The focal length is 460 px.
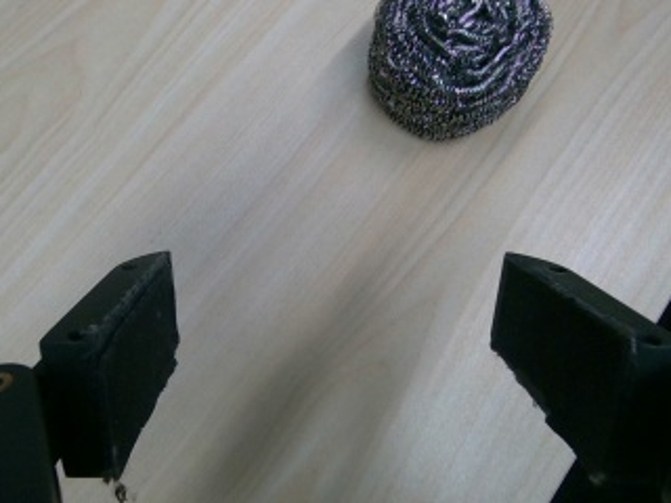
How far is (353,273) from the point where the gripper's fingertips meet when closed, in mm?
56

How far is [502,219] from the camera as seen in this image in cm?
17.8

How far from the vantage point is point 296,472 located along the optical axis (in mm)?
154

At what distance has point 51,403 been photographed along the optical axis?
64mm

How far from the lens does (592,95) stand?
0.19 meters

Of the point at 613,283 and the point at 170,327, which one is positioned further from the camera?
the point at 613,283

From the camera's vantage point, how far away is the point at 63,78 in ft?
0.59

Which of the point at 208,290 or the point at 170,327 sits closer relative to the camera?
the point at 170,327

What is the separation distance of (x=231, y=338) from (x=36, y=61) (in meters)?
0.14

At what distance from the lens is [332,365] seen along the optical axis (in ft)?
0.53

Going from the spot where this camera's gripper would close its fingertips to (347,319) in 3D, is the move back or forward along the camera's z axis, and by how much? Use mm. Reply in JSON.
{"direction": "forward", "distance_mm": 52}

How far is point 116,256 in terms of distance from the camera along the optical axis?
16.6 cm

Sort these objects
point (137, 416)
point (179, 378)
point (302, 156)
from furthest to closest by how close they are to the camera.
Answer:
1. point (302, 156)
2. point (179, 378)
3. point (137, 416)

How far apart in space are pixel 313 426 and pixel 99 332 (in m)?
0.11

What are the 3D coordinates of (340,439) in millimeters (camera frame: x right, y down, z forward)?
(1, 65, 157)

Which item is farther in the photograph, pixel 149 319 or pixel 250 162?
pixel 250 162

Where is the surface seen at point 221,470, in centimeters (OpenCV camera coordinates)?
(-3.9, 7.5, 15.3)

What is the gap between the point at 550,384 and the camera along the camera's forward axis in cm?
8.6

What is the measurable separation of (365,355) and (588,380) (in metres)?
0.09

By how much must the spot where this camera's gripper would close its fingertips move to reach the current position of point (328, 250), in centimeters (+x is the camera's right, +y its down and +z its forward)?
(-0.3, -0.8, 5.7)

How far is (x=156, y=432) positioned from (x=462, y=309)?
117 millimetres

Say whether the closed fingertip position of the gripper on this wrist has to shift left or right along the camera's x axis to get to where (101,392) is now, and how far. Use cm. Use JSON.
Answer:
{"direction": "left", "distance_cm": 3.4}

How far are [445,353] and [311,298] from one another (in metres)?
0.05

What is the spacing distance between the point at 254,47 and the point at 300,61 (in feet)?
0.07

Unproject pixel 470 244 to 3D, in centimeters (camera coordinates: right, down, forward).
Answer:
(5.0, -0.3, 17.5)

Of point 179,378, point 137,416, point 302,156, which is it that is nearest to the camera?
point 137,416

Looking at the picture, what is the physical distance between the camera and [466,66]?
14.8 cm
